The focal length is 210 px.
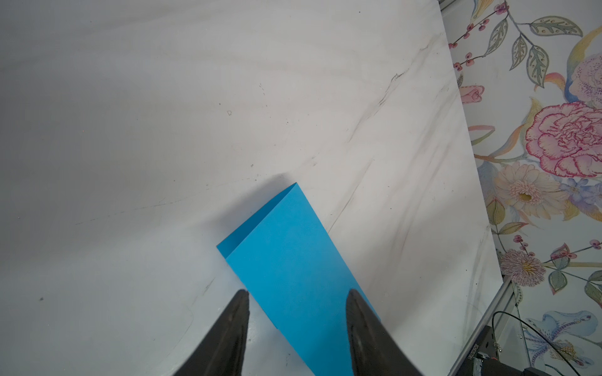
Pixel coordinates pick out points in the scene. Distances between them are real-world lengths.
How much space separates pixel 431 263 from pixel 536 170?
0.40m

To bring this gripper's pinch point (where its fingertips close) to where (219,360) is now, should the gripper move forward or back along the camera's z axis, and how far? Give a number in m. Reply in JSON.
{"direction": "back", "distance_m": 0.032}

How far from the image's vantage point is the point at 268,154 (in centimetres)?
22.2

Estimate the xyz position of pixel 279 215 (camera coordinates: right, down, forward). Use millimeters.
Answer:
(-17, 28, 192)

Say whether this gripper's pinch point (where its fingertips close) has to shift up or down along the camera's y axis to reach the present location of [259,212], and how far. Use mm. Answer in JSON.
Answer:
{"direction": "up", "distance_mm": 24}

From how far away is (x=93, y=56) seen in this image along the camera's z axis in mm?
155

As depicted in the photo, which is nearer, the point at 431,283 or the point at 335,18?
the point at 335,18

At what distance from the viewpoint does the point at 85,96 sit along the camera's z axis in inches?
5.92

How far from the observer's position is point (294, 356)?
8.25 inches

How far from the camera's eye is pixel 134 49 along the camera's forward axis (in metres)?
0.17

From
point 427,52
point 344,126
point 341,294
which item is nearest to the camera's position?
point 341,294

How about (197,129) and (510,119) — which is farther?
(510,119)

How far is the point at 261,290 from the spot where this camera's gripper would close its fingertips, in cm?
8.7

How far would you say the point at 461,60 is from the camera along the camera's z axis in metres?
0.59

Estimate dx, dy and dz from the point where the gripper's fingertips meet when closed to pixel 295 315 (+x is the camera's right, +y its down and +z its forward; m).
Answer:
(-0.002, 0.059, 0.092)

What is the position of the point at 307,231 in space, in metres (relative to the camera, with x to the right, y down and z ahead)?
(0.010, 0.045, 0.209)

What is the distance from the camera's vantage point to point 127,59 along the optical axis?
0.548ft

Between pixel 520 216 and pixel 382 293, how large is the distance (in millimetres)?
522

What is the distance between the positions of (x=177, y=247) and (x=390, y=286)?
27.8 centimetres

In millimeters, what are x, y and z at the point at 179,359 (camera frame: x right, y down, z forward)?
(-90, 125, 159)

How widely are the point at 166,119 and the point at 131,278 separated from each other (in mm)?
116

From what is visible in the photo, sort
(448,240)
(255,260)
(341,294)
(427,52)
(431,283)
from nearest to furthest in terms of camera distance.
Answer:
(255,260) < (341,294) < (431,283) < (448,240) < (427,52)

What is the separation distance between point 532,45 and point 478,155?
0.821 ft

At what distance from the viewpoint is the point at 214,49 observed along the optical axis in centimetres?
20.7

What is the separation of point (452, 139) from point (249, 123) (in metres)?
0.49

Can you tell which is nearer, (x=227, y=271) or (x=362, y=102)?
(x=227, y=271)

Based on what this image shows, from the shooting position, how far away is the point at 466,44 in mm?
573
